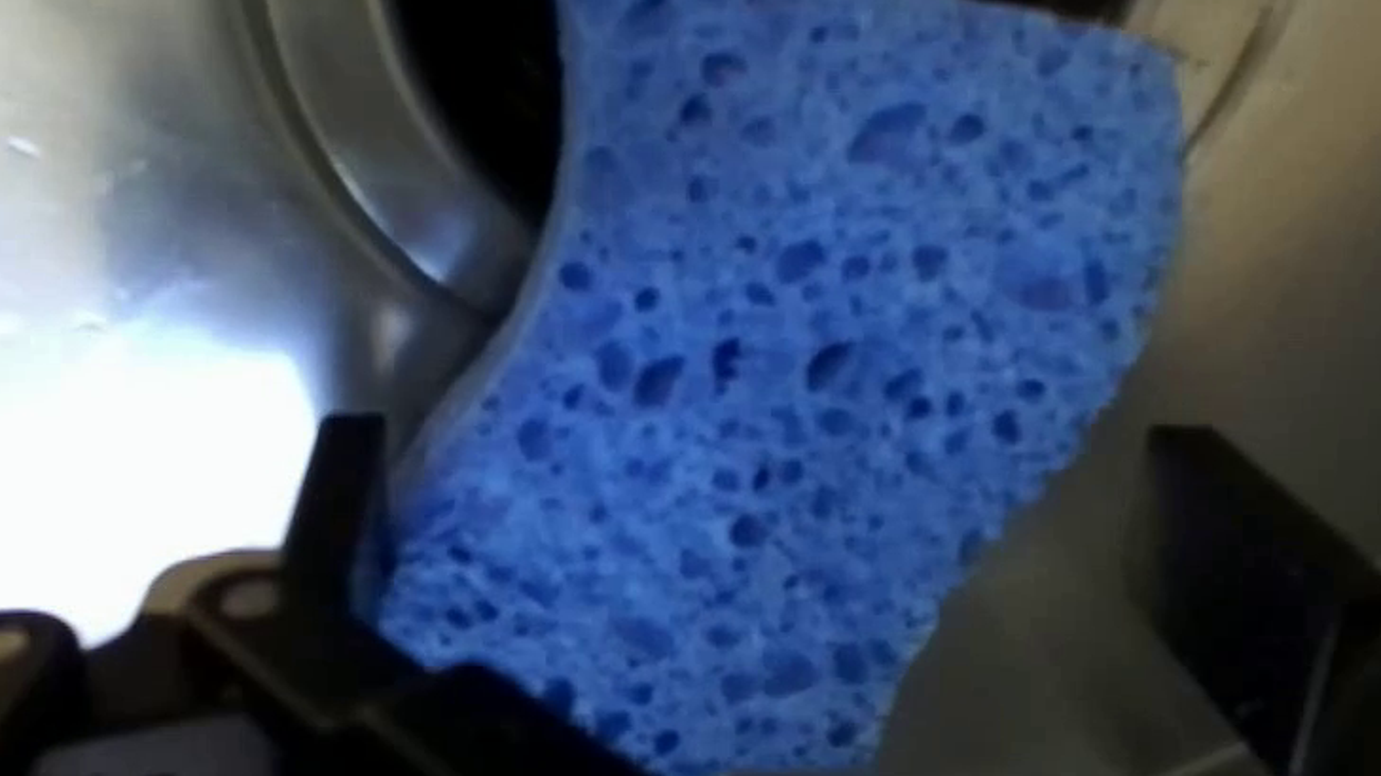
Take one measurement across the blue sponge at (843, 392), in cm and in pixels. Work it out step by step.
Physical size ≈ 6.3 cm
Opposite edges: (517, 307), (1072, 453)
Apparent size = √((1072 − 517)² + (453 − 307)²) = 574 px
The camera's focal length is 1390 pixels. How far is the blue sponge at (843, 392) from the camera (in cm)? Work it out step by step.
Distance from the camera = focal length × physical size ÷ apparent size = 1390 × 6.3 ÷ 574 = 15.3 cm
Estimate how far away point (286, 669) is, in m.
0.106
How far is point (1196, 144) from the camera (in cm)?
16.4
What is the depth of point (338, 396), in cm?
16.8
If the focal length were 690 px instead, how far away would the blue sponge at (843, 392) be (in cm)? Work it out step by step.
Distance from the camera = focal length × physical size ÷ apparent size = 690 × 6.3 ÷ 574 = 7.6 cm
